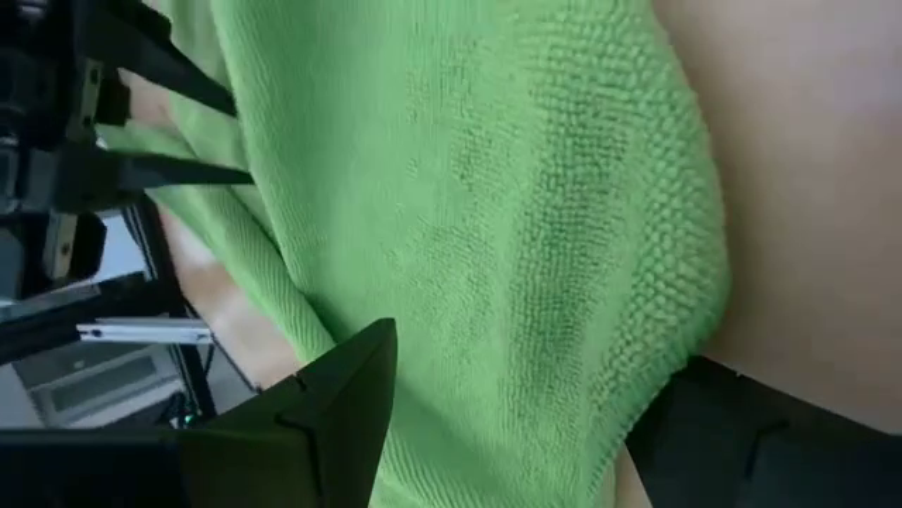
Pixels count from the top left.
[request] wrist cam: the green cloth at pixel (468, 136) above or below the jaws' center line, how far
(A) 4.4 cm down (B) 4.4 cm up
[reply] B
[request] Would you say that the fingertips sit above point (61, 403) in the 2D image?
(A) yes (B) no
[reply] A
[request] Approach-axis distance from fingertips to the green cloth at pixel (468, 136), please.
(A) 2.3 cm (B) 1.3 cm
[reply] A
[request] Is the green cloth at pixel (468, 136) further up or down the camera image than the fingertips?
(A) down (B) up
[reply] B
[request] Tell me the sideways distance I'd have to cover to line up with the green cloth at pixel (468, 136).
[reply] 0.7 cm left.
